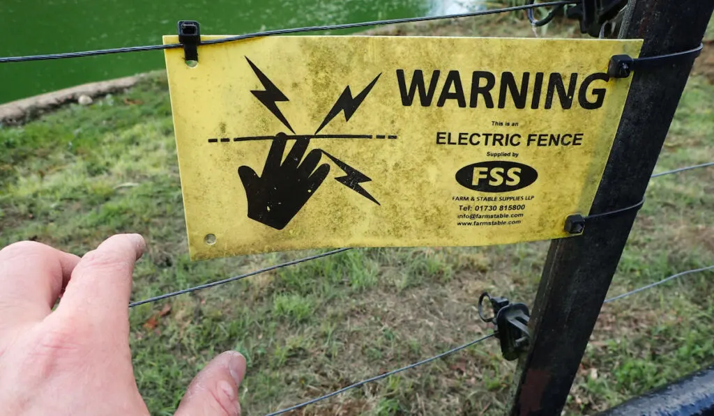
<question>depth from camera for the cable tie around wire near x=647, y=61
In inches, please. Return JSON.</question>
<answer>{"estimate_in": 11.0}</answer>
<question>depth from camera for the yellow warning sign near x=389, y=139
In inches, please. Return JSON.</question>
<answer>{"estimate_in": 11.2}</answer>
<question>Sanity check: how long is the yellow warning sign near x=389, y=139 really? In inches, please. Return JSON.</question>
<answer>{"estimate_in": 7.7}</answer>
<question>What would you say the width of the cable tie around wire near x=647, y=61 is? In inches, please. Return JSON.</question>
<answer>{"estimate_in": 0.2}</answer>
